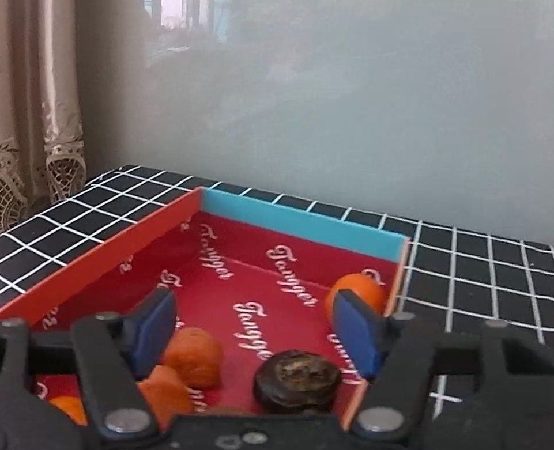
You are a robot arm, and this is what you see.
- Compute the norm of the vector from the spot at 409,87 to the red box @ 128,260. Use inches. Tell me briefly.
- Roughly 13 inches.
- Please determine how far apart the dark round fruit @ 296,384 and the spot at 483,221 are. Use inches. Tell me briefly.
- Roughly 13 inches in a straight line.
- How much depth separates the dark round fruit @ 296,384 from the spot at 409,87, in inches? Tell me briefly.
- Close to 9 inches.
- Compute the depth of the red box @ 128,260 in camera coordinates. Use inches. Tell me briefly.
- Maybe 11 inches.
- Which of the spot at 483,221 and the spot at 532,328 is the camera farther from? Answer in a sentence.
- The spot at 483,221 is the more distant one.
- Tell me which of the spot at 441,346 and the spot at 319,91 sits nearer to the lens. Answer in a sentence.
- The spot at 441,346 is closer.
